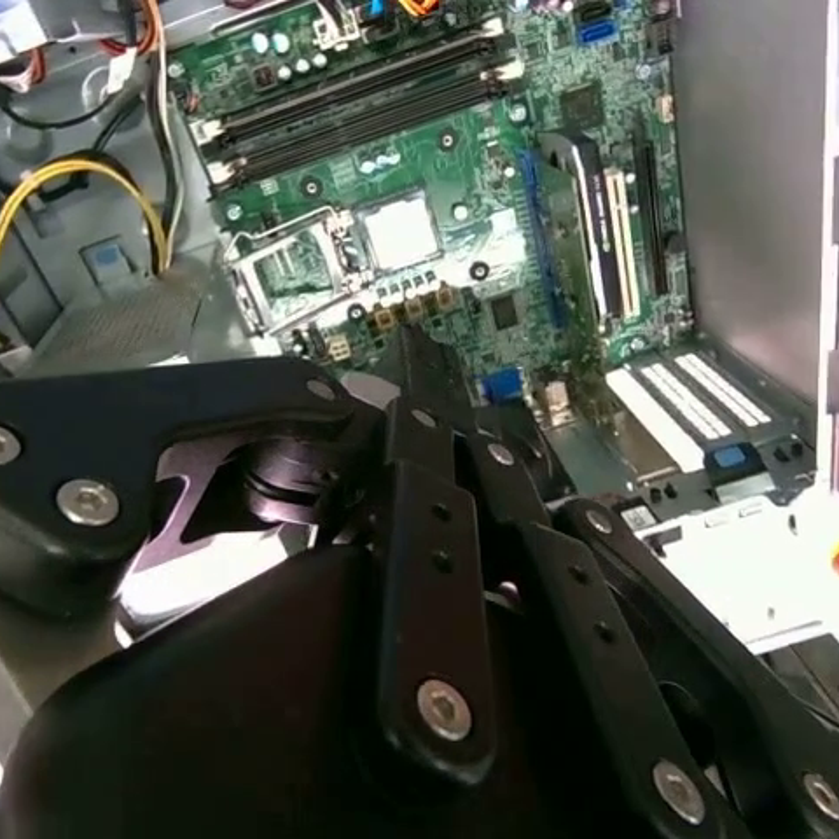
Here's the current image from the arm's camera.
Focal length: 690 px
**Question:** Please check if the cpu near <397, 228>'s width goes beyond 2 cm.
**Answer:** yes

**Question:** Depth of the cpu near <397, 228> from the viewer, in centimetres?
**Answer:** It's roughly 37.6 cm from the lens.

